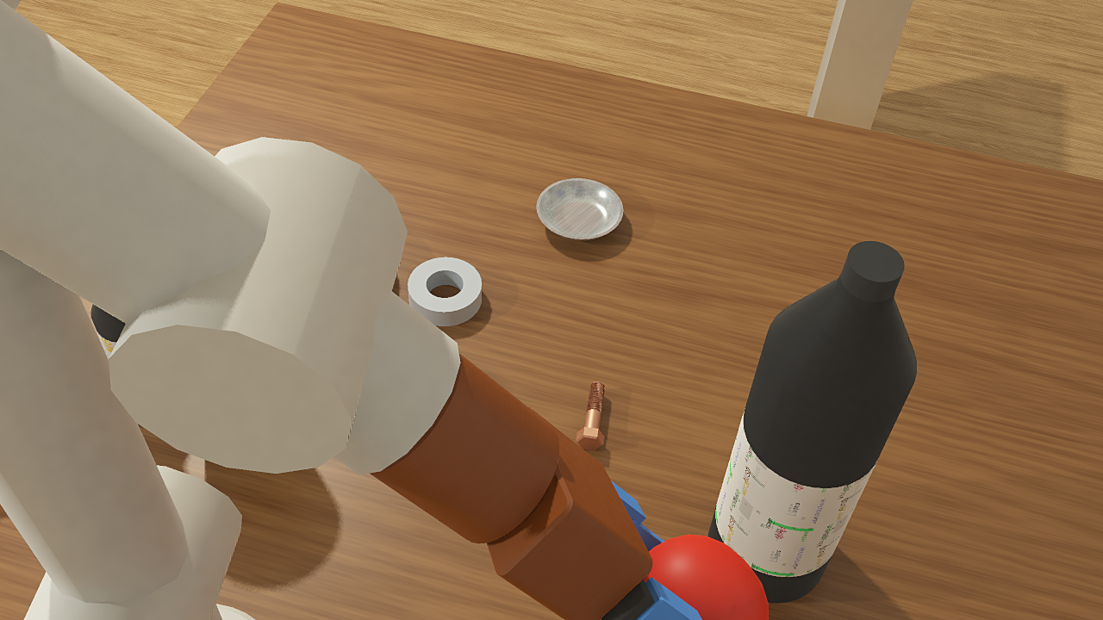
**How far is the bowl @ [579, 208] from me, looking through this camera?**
1054 millimeters

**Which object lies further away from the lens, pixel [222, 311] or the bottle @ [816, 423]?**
the bottle @ [816, 423]

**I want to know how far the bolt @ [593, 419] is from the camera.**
885 millimeters

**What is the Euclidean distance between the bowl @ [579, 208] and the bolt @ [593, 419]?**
248 millimeters

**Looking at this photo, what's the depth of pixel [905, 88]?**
2568 millimeters

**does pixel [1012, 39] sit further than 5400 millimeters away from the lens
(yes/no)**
no

